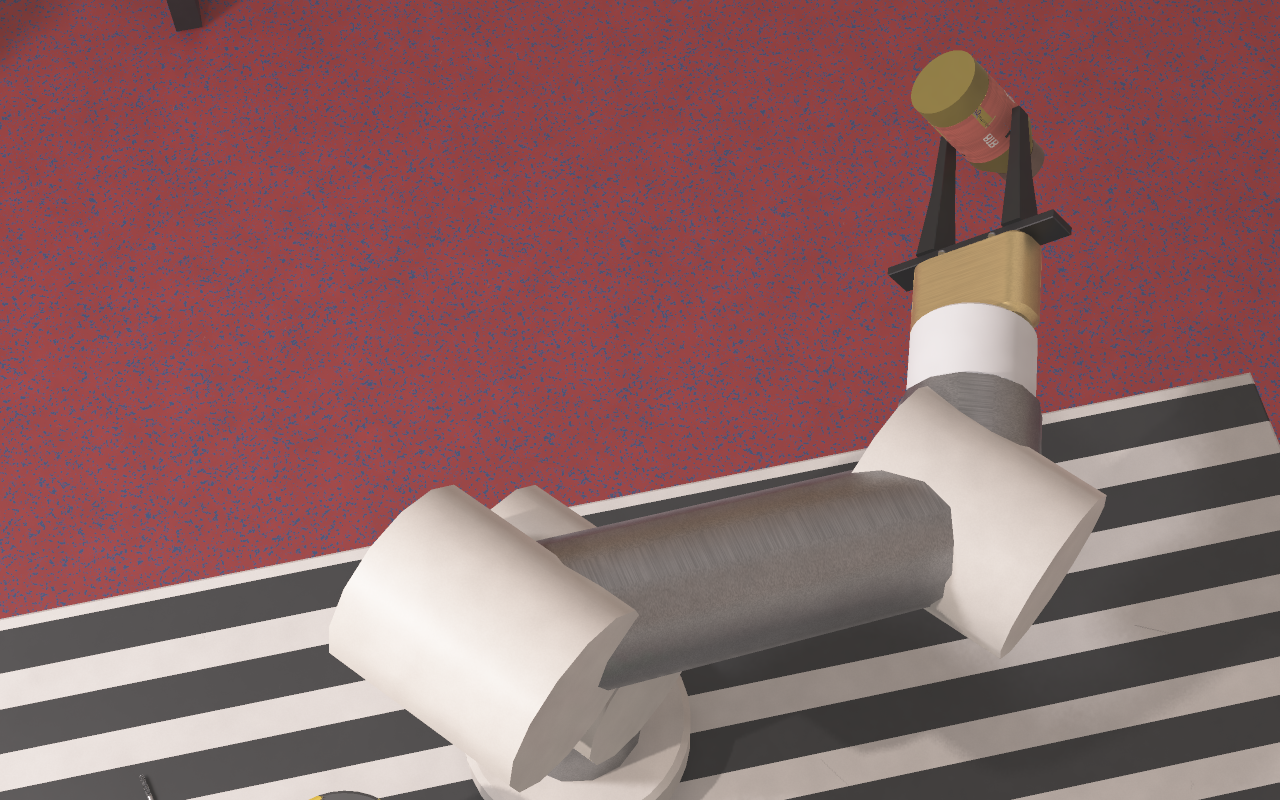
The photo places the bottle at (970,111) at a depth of 127 centimeters.
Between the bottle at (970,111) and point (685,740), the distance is 41 centimeters.
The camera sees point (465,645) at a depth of 99 centimeters.
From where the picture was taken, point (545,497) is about 115 centimeters away.
